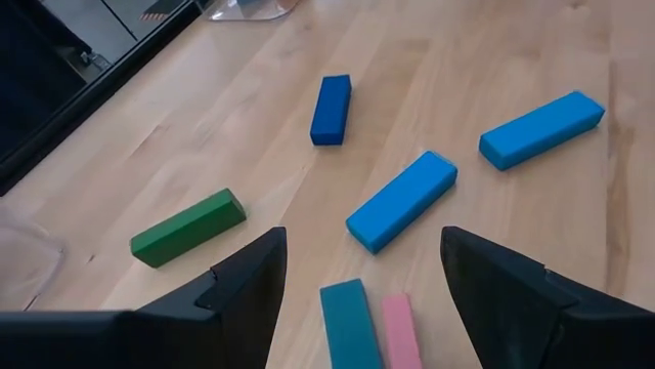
In this camera frame, the fingers aim at the pink block @ x=400, y=330 once they move down.
For alignment with the pink block @ x=400, y=330, the direction of travel is right.
Pointing the TCP at the teal block @ x=349, y=322 means moving it in the image down.
In the gripper's forward direction, the gap from the tips to the pink block @ x=400, y=330 measures 1 inch.
